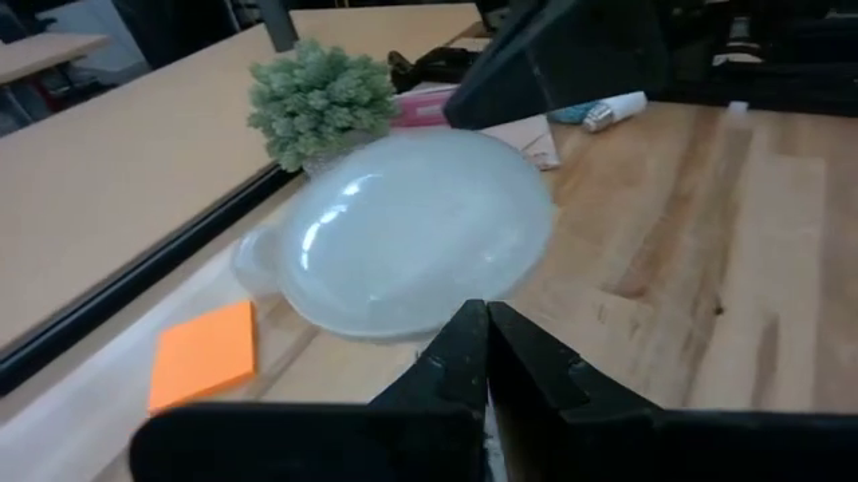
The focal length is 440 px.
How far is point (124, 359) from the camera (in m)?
0.34
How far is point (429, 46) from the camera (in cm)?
80.1
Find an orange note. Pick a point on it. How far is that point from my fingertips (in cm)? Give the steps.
Where the fingertips would meet: at (473, 321), depth ≈ 11.0 cm
Orange note: at (207, 347), depth ≈ 32.8 cm
Ahead = object depth - fingertip depth = 32.8 - 11.0 = 21.8 cm
Right of the fingertips ≈ -18.1 cm
Down from the fingertips ≈ 5.9 cm
Straight-line distance = √(ahead² + right² + down²) = √(21.8² + (-18.1)² + 5.9²) = 28.9 cm
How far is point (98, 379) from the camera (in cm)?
33.4
